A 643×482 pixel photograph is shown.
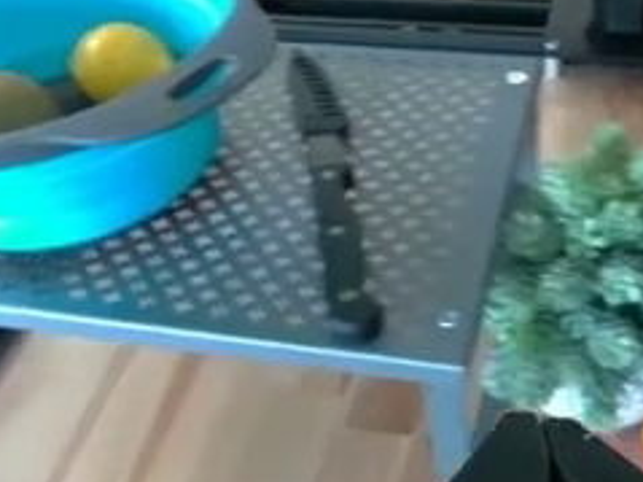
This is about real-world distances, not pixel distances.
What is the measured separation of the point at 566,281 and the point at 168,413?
0.25 m

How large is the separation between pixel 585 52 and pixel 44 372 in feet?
1.51

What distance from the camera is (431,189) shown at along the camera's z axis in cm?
39.7

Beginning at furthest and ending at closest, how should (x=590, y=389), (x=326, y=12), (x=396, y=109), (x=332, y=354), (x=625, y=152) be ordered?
(x=326, y=12) → (x=396, y=109) → (x=625, y=152) → (x=590, y=389) → (x=332, y=354)

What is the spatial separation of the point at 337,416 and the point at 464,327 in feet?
0.55

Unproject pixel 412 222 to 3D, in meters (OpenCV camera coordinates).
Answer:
(0.041, -0.008, 0.383)

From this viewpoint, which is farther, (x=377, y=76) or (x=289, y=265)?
(x=377, y=76)

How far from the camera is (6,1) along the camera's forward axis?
473mm

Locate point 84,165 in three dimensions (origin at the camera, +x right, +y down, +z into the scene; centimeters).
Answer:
(-8.8, -2.8, 35.3)

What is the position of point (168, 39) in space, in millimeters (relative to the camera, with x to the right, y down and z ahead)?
(-74, -99, 460)

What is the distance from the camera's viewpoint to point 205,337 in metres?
0.35

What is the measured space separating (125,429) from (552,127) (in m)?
0.37

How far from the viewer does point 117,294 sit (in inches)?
14.89

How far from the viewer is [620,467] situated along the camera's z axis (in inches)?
3.29

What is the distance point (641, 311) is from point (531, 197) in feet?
0.24

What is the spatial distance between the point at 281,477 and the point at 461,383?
6.57 inches

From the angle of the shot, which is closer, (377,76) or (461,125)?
(461,125)

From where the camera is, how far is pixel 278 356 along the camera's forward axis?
0.35m

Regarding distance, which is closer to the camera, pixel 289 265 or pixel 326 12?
pixel 289 265

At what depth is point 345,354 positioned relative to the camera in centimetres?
33.4

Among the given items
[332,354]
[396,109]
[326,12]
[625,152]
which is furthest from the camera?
[326,12]

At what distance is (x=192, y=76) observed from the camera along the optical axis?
1.113 ft

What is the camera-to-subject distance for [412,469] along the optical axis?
0.45 metres
